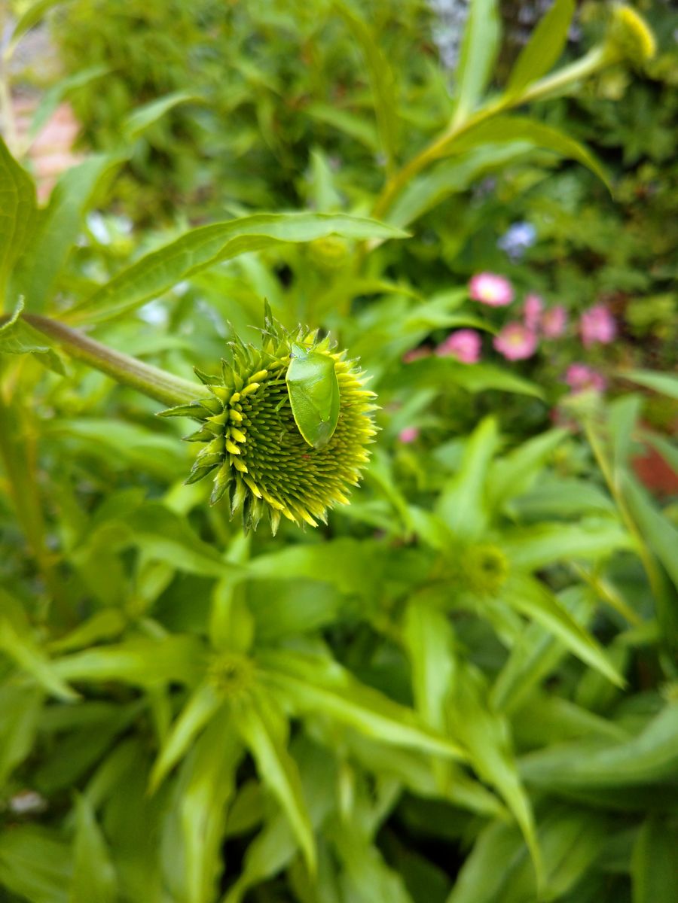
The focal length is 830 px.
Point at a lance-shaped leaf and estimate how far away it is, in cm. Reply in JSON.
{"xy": [218, 251], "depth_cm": 11.6}
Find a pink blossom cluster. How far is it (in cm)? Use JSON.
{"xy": [523, 334], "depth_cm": 36.7}
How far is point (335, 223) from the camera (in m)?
0.120
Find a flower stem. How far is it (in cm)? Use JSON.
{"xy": [118, 364], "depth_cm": 11.6}
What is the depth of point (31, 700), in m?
0.194
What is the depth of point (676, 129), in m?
0.409
